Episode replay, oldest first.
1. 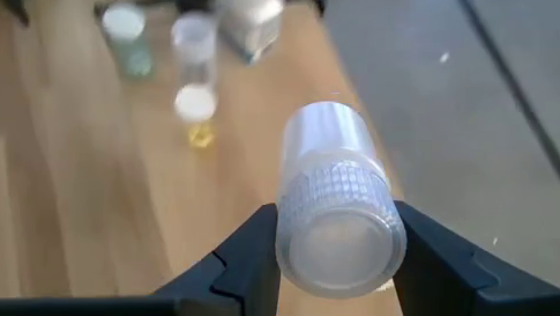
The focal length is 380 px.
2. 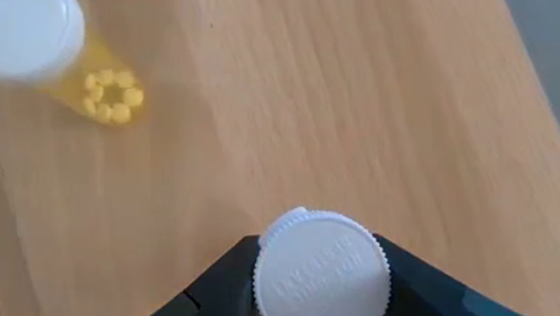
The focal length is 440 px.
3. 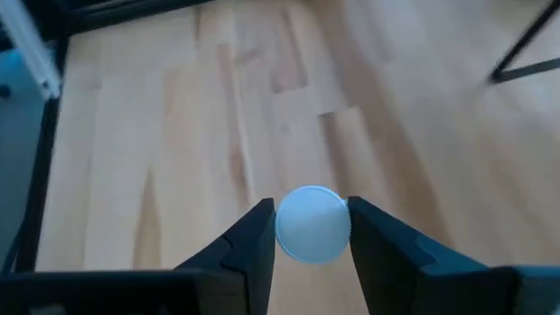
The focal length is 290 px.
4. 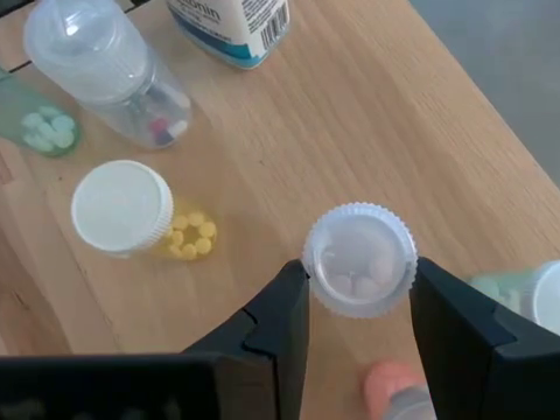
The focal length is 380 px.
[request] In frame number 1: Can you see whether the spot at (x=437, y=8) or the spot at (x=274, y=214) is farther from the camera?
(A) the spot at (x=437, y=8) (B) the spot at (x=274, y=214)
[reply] (A) the spot at (x=437, y=8)
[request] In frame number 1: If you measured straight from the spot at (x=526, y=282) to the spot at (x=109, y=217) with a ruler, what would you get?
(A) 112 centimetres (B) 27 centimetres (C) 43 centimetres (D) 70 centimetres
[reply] (C) 43 centimetres
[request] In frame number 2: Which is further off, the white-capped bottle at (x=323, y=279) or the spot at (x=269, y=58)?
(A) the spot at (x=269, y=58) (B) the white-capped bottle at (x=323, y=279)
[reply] (A) the spot at (x=269, y=58)
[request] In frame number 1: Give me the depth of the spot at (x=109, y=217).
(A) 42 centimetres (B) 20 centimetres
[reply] (A) 42 centimetres
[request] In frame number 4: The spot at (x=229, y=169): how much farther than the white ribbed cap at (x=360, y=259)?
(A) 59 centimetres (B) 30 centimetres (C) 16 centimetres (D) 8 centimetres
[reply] (D) 8 centimetres
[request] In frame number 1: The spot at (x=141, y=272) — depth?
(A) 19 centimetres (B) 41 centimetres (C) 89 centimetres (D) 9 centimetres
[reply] (B) 41 centimetres
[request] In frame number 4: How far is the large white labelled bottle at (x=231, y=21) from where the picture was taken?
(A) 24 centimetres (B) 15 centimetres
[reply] (B) 15 centimetres
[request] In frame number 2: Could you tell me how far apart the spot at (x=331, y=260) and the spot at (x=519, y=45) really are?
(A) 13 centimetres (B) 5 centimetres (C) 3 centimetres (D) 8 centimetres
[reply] (A) 13 centimetres
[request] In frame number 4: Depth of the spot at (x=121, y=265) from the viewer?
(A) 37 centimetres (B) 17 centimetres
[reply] (B) 17 centimetres
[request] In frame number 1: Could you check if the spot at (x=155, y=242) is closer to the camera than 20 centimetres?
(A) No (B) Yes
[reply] (A) No
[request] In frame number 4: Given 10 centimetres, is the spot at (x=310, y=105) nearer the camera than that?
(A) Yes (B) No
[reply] (B) No
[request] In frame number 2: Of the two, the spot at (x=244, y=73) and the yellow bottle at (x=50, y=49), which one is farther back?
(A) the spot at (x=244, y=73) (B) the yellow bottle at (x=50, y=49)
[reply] (A) the spot at (x=244, y=73)
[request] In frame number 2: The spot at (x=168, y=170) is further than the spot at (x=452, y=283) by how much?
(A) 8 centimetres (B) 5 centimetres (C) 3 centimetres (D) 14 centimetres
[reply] (A) 8 centimetres
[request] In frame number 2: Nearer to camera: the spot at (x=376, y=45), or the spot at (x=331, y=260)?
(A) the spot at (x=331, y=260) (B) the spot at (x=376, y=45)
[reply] (A) the spot at (x=331, y=260)
